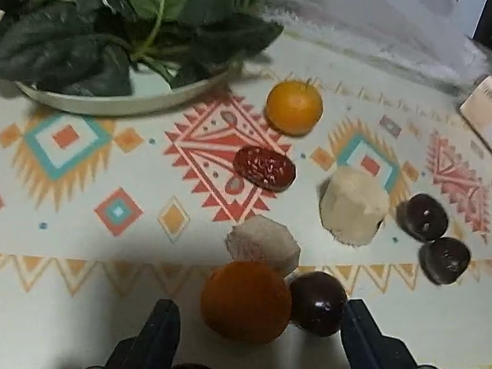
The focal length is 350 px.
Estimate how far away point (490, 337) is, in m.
0.176
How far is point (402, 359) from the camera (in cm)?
7.9
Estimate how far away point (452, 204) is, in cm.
22.8
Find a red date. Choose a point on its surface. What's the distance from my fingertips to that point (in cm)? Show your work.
Where the fingertips would meet: pixel (260, 307), depth ≈ 13.1 cm
Red date: pixel (265, 168), depth ≈ 17.2 cm
Forward = object depth − fingertip depth = 17.2 − 13.1 = 4.1 cm
Right of the fingertips ≈ 0.2 cm
Down from the fingertips ≈ -5.9 cm
Distance = √(forward² + right² + down²) = √(4.1² + 0.2² + (-5.9)²) = 7.2 cm
